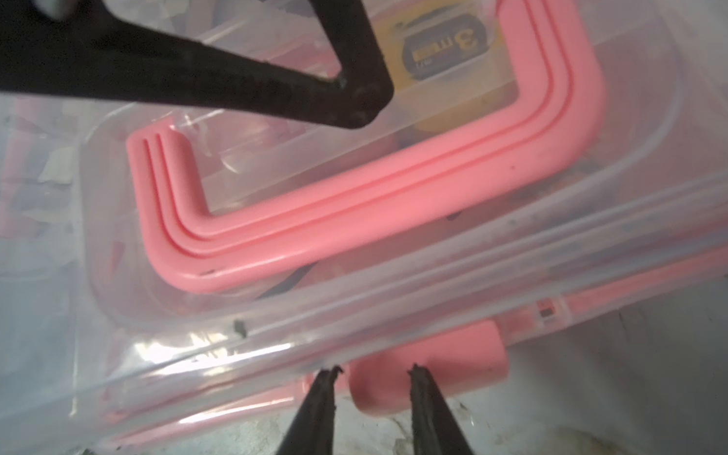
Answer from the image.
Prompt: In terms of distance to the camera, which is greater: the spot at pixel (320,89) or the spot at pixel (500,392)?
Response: spot at pixel (500,392)

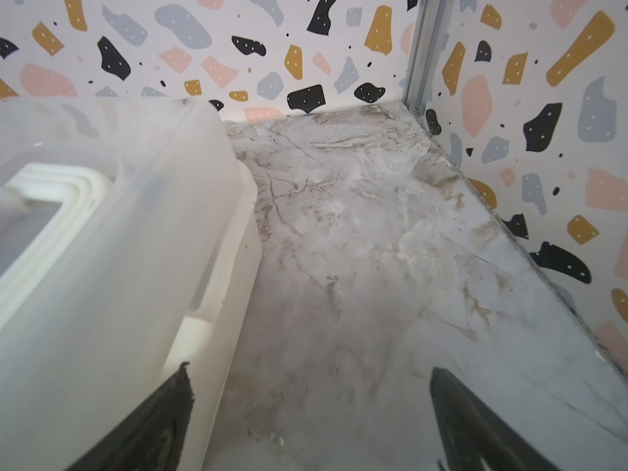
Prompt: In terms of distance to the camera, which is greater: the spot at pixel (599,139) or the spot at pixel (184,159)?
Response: spot at pixel (599,139)

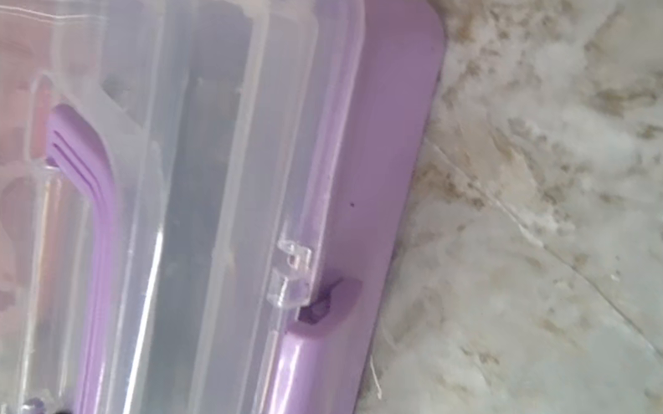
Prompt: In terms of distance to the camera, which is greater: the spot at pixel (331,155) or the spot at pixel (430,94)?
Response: spot at pixel (430,94)

